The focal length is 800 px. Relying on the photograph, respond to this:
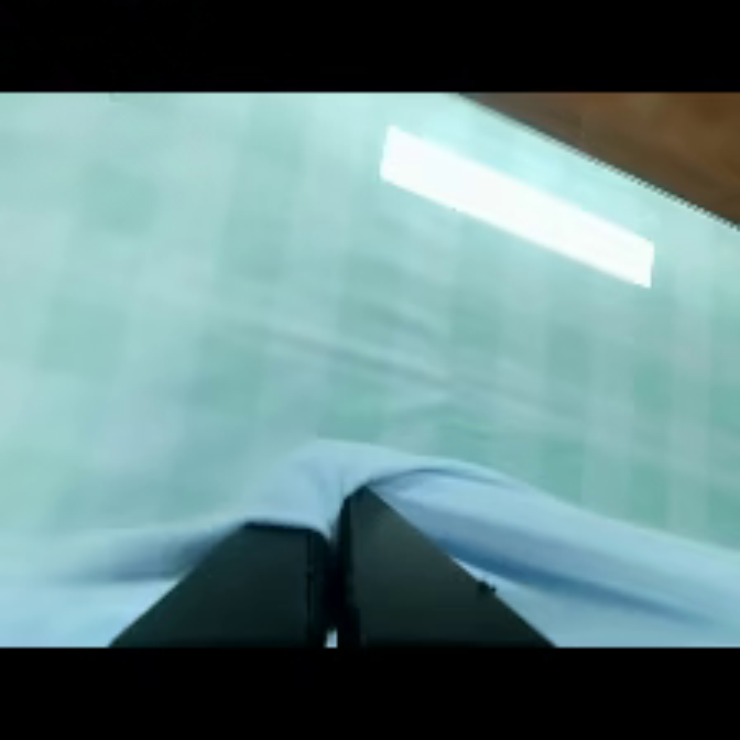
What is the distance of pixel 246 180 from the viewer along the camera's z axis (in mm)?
460

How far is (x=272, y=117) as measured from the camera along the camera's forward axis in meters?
0.477

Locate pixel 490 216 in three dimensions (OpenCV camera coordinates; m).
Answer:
(0.098, -0.112, 0.532)

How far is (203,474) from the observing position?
0.409 metres

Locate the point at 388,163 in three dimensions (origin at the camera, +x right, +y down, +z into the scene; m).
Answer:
(0.027, -0.139, 0.503)

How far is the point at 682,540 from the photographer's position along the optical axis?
541 mm

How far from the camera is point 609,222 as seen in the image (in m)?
0.578

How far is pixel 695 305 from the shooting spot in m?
0.598

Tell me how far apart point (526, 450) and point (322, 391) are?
14.5cm

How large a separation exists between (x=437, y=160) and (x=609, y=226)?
147mm

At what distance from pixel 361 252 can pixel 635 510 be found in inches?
10.01

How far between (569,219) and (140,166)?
300 millimetres

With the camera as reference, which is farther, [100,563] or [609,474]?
[609,474]

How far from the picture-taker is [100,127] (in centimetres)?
43.1

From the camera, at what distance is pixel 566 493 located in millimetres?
511

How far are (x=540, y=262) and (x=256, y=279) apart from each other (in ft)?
0.678

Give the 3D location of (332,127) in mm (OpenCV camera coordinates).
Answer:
(-8, -159, 492)

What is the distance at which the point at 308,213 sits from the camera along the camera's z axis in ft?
1.552

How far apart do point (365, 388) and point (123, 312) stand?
5.59 inches

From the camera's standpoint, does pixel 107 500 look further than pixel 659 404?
No
